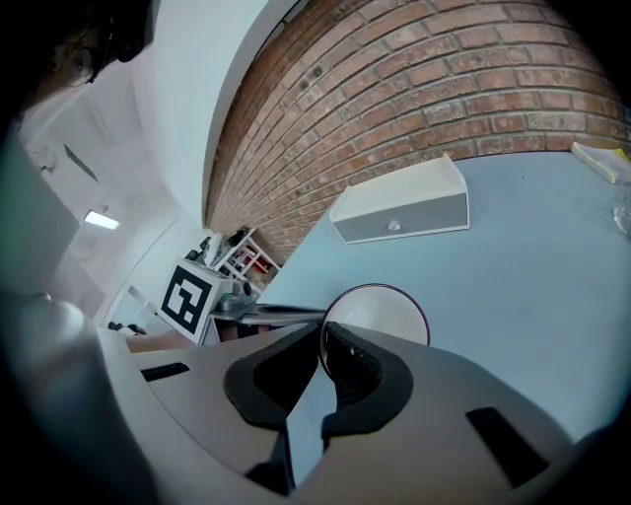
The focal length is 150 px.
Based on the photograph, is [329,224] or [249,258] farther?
[249,258]

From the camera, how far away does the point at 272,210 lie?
108.3cm

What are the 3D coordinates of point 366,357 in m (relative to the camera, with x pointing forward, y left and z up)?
(0.062, -0.022, -0.052)

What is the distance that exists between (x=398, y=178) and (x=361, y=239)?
14.8cm

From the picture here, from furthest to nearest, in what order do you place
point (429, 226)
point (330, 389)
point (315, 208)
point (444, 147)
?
point (315, 208)
point (444, 147)
point (429, 226)
point (330, 389)

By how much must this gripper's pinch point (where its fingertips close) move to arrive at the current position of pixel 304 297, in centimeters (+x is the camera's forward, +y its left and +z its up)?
(19.2, 3.0, -4.4)

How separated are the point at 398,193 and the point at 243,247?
1.63 metres

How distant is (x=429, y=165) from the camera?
22.8 cm

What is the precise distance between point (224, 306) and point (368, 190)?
319 millimetres

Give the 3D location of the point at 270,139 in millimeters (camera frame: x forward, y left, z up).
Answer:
(599, 247, 536)

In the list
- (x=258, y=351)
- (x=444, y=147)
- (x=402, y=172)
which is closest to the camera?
(x=258, y=351)

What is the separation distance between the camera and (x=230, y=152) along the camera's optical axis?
0.79 metres

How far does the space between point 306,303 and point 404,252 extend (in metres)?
0.20

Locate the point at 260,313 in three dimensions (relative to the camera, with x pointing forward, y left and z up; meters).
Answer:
(0.149, 0.067, -0.069)

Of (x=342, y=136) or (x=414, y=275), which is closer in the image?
(x=414, y=275)

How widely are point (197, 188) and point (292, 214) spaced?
1.22 metres

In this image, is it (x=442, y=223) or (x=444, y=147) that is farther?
(x=444, y=147)

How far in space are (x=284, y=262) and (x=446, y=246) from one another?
1874 mm

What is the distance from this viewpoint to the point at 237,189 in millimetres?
1119

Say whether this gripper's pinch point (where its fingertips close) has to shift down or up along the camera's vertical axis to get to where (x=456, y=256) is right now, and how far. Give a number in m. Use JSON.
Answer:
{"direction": "up", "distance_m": 0.044}

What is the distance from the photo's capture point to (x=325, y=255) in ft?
1.18

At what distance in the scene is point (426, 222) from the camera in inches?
8.22

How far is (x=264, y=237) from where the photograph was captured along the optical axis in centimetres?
159.5

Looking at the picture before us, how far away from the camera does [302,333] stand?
8.8 centimetres

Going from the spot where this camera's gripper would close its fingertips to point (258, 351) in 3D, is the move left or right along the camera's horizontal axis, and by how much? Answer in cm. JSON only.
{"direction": "left", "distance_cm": 2.4}

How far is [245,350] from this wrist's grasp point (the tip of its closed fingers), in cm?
5.5

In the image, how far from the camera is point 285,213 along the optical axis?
3.372 ft
